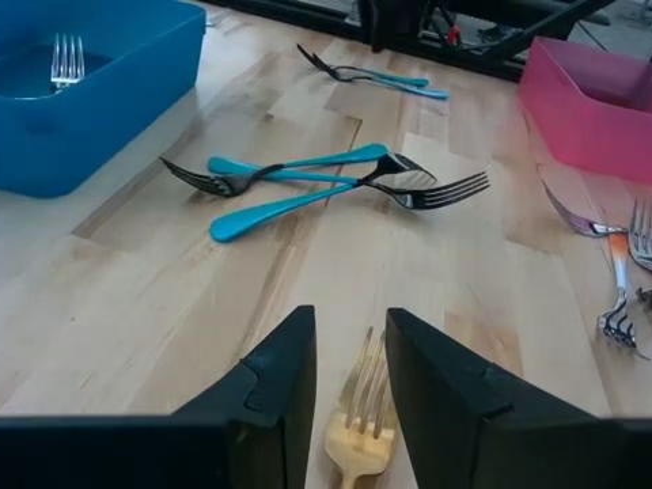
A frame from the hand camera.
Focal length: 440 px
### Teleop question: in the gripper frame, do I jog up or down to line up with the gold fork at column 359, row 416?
You'd move down.

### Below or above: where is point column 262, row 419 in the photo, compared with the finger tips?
Point column 262, row 419 appears below the finger tips in the photo.

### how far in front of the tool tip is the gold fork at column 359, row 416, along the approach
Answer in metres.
Close to 0.060 m.

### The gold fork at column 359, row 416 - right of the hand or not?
Yes

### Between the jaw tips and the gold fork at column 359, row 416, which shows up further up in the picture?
In the picture, the jaw tips appear further up.

